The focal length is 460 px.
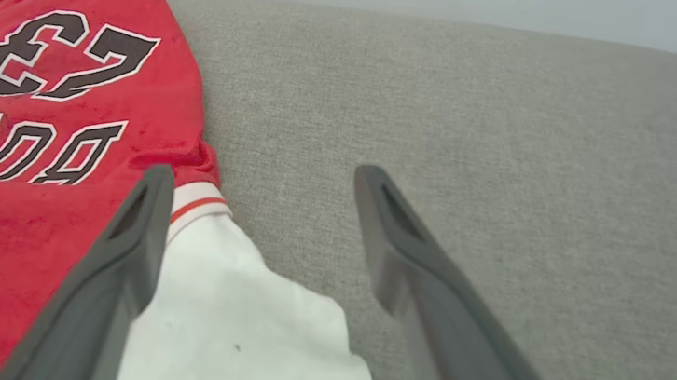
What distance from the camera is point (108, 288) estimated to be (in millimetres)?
72

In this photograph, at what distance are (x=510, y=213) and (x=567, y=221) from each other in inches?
1.10

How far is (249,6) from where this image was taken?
382 mm

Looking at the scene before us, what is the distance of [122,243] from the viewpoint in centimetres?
7.9

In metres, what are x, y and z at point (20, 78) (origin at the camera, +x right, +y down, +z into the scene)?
(-0.194, -0.068, 0.245)

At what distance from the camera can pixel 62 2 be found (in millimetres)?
283

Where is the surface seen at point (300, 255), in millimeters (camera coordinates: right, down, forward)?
(-17, 29, 206)

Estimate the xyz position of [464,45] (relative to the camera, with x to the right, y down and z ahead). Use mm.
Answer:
(99, -116, 373)

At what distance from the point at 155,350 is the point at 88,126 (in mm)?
138

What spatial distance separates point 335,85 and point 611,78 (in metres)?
0.213

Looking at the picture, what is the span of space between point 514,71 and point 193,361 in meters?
0.298

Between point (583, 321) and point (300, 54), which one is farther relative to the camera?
point (300, 54)

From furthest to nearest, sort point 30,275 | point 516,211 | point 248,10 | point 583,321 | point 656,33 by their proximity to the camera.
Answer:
point 656,33 > point 248,10 > point 516,211 > point 583,321 > point 30,275

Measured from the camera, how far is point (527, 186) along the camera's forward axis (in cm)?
26.0

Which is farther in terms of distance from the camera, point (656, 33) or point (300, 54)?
point (656, 33)

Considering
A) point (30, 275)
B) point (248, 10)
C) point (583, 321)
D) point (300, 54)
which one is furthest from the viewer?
point (248, 10)

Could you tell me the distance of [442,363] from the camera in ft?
0.236

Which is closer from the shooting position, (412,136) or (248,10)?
(412,136)

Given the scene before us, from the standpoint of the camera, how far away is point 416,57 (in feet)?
1.122

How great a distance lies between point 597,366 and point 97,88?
0.279 metres

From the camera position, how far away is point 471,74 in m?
0.335

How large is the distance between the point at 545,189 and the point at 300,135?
13.2 cm

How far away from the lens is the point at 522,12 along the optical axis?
572mm
